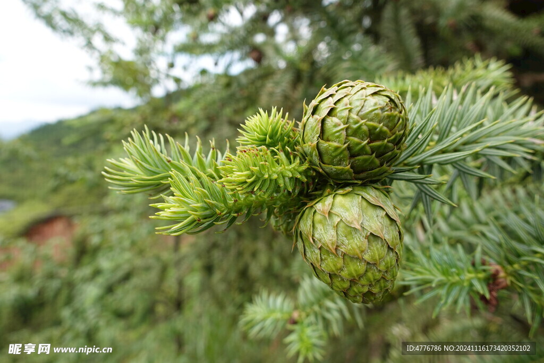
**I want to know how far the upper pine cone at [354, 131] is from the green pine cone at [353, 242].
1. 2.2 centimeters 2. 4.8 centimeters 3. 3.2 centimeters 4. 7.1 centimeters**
3.

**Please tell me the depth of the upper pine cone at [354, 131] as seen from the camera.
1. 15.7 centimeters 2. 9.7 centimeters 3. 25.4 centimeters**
2.

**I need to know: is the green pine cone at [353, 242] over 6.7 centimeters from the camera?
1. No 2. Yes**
2.

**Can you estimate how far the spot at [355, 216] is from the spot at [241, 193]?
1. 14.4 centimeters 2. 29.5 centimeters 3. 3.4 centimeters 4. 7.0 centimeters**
3.

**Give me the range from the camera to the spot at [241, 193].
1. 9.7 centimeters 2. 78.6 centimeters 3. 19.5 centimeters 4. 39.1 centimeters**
1.

